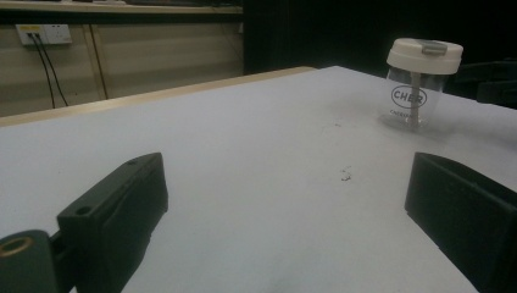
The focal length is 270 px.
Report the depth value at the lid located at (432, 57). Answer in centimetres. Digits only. 31.5
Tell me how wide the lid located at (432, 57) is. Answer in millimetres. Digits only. 36
